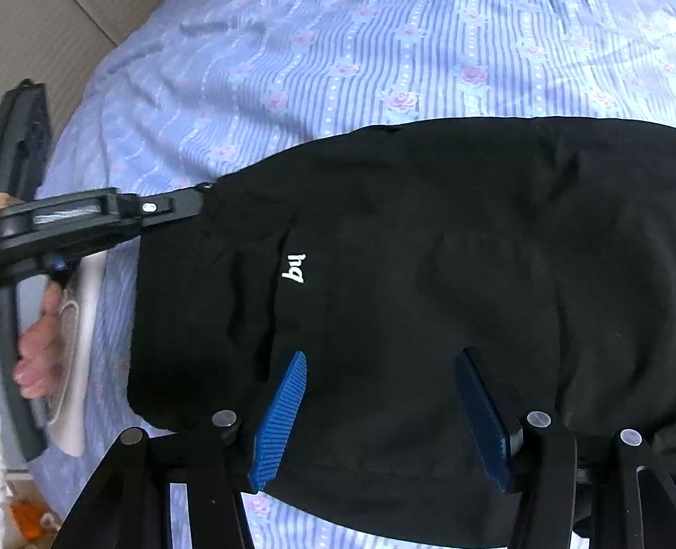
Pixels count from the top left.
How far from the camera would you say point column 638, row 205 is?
0.136 meters from the camera.
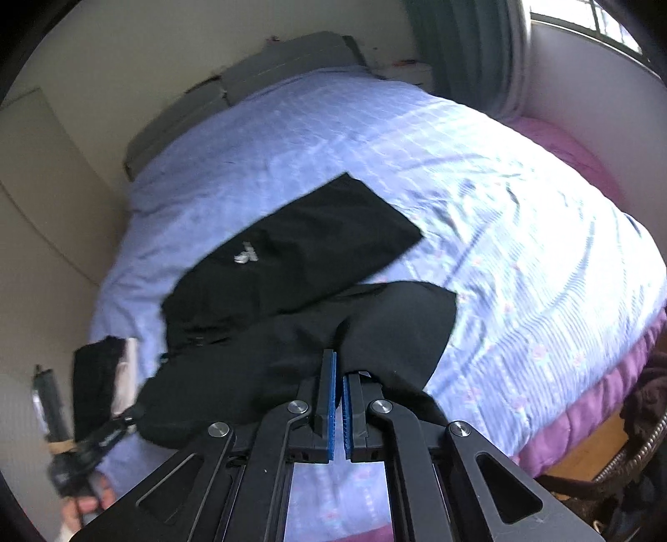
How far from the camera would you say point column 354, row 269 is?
0.392 meters from the camera.
